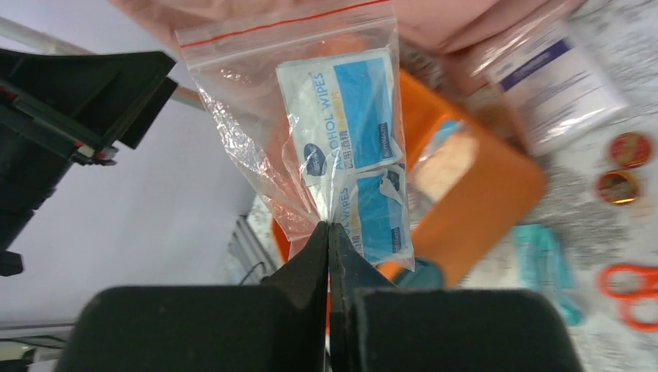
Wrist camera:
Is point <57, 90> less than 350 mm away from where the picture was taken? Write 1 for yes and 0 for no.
1
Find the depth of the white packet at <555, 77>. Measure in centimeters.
26.5 cm
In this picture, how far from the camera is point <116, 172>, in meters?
0.594 m
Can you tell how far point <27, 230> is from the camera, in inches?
22.0 in
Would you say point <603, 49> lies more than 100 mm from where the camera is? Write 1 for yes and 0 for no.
1
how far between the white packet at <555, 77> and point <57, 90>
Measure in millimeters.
362 mm
